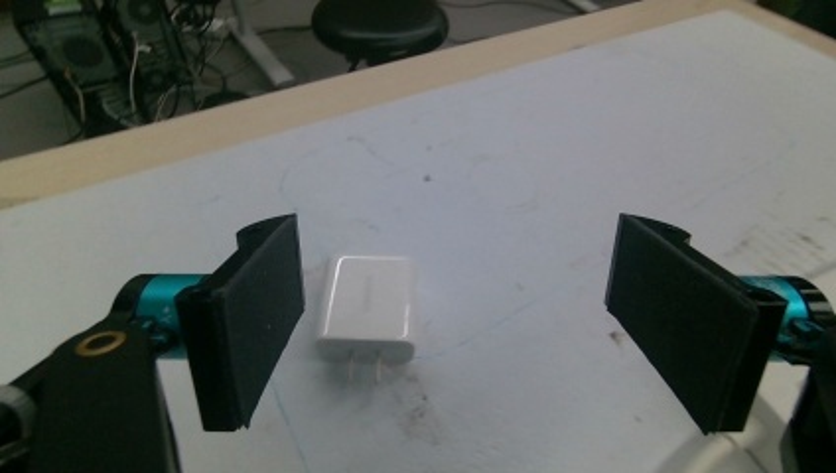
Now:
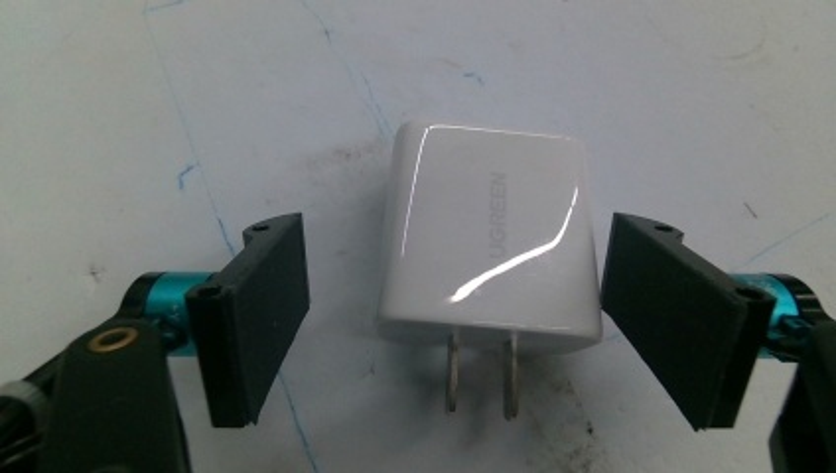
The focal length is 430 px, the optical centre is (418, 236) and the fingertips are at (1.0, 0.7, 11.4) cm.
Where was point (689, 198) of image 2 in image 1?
[485, 283]
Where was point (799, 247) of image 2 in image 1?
[545, 303]
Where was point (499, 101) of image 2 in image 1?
[387, 239]
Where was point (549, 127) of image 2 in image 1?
[412, 251]
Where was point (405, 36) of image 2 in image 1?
[337, 208]
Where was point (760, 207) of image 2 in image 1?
[524, 284]
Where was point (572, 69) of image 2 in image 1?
[427, 219]
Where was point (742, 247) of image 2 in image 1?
[512, 306]
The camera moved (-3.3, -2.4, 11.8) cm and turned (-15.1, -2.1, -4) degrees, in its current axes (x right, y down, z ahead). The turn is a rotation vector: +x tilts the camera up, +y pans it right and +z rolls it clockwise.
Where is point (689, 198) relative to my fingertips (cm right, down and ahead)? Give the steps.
Same point in image 1: (485, 283)
Lens distortion: small
Corrected for the turn = (485, 283) rotated by (15.1, 2.1, 4) degrees = (502, 174)
Parallax in x = 502 − 689 = -187 px
Pixels from centre = 502 − 418 = 84 px
Depth = (focal length × move right − pixels from centre × move ahead) ÷ parallax = (430 × (-3.3) − 84 × 11.8) ÷ (-187) = (-1419 − 991.2) ÷ (-187) = -2410.2 ÷ (-187) = 12.9 cm
Right of the camera = (x − centre x) × depth ÷ focal length = (689 − 418) × 12.9 ÷ 430 = 8.1 cm
Down from the camera = (y − centre y) × depth ÷ focal length = (198 − 236) × 12.9 ÷ 430 = -1.1 cm
Offset = (right, down, depth) − fingertips = (8.1, -1.1, 12.9) − (1.0, 0.7, 11.4) = (7.1, -1.8, 1.5) cm
Between the fingers? no
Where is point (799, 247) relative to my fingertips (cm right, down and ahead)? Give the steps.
Same point in image 1: (545, 303)
Lens distortion: small
Corrected for the turn = (545, 303) rotated by (15.1, 2.1, 4) degrees = (560, 198)
Parallax in x = 560 − 799 = -239 px
Pixels from centre = 560 − 418 = 142 px
Depth = (focal length × move right − pixels from centre × move ahead) ÷ parallax = (430 × (-3.3) − 142 × 11.8) ÷ (-239) = (-1419 − 1675.6) ÷ (-239) = -3094.6 ÷ (-239) = 12.9 cm
Right of the camera ≈ 11.6 cm
Down from the camera ≈ 0.3 cm
Offset = (right, down, depth) − fingertips = (11.6, 0.3, 12.9) − (1.0, 0.7, 11.4) = (10.6, -0.4, 1.5) cm
Between the fingers? no
